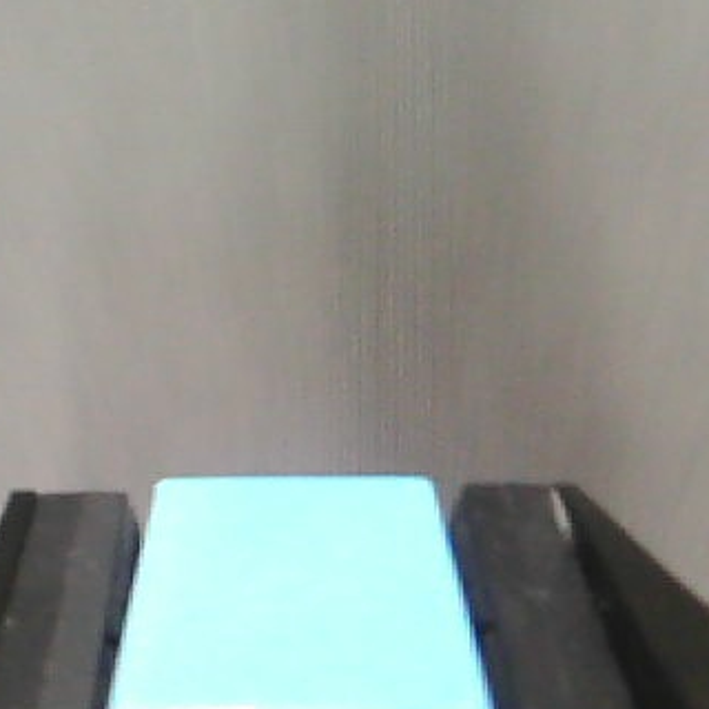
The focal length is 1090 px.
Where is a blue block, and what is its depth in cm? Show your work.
Pixel: (304, 608)
Opposite edges: (116, 659), (481, 659)
Span in pixels = 481 − 116 = 365 px
True span ≈ 2.8 cm
Depth = focal length × true span ÷ span in pixels = 1090 × 2.8 ÷ 365 = 8.4 cm
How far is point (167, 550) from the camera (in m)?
0.095
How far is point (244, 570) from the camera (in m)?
0.092
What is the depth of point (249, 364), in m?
0.286
